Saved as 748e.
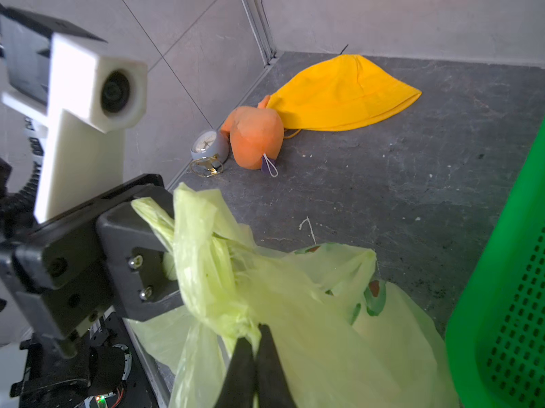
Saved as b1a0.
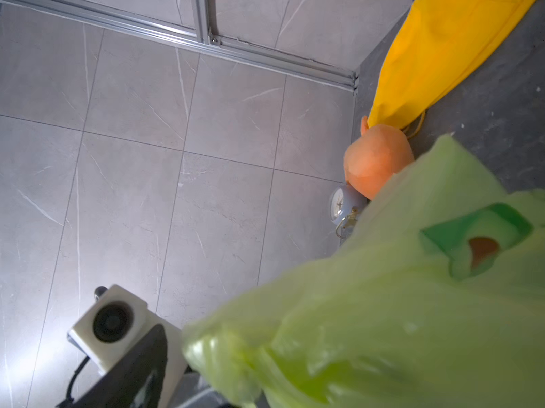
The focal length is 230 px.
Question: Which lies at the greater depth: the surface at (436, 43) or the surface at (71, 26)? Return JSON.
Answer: {"estimate": "surface at (71, 26)"}

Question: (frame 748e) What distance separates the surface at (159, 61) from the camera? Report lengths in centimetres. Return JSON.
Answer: {"estimate_cm": 51}

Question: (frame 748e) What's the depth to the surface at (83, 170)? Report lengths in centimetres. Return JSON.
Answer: {"estimate_cm": 11}

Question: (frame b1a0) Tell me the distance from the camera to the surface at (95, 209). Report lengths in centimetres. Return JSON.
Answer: {"estimate_cm": 54}

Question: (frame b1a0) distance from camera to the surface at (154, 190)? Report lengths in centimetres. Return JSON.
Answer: {"estimate_cm": 57}

